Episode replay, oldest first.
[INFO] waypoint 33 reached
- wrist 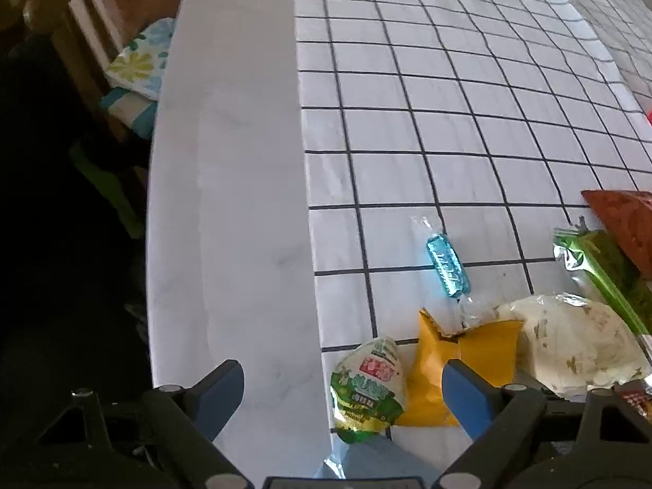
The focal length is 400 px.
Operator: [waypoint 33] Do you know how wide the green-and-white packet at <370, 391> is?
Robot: 3.3 centimetres
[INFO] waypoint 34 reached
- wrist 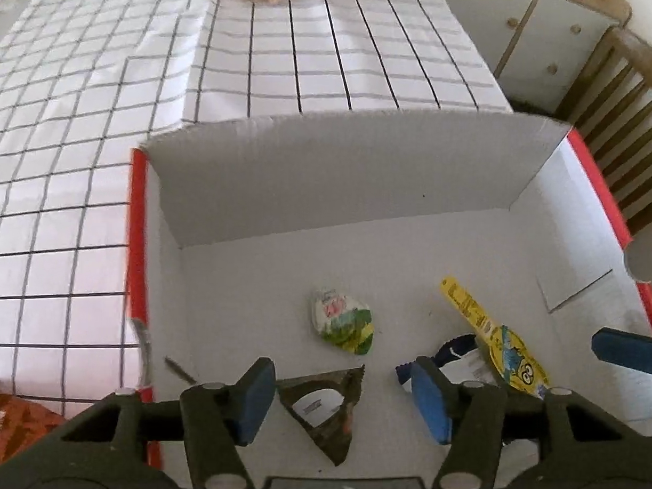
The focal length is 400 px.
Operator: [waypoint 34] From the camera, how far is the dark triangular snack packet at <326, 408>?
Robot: 19.7 centimetres
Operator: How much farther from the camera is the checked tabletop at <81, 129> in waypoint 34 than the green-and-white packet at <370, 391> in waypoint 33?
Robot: 13.5 centimetres
